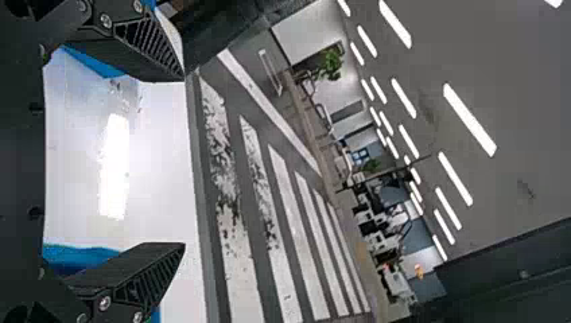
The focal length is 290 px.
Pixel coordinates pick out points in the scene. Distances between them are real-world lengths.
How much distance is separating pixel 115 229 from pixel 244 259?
1911mm

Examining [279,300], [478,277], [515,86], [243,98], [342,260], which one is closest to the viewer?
[478,277]

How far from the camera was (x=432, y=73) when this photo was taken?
4.315 m

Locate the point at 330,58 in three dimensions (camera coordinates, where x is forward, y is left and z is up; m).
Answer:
(8.057, -1.133, 2.815)

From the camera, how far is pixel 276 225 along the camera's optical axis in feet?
10.116

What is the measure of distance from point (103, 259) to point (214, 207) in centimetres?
188.0

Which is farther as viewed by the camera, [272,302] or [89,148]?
[272,302]

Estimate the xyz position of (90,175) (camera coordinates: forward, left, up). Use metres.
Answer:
(0.385, 0.264, -0.020)

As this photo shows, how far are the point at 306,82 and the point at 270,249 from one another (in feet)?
21.152

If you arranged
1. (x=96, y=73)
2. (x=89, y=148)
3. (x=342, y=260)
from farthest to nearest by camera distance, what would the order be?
(x=342, y=260), (x=96, y=73), (x=89, y=148)

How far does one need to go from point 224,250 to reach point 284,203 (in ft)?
5.685

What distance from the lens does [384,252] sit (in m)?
7.712

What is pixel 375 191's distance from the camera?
8177 millimetres

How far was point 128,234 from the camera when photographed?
40.0cm

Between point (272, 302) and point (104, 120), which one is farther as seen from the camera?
point (272, 302)

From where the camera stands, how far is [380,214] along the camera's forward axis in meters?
8.001

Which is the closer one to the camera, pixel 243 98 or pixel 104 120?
pixel 104 120

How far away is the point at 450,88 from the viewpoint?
13.099ft

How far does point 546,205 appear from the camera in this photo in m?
3.087

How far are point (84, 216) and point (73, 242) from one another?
37mm

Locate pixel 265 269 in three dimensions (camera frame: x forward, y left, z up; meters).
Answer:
(2.429, 0.196, -0.913)

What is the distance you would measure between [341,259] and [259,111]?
3009mm

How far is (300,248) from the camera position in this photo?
138.15 inches
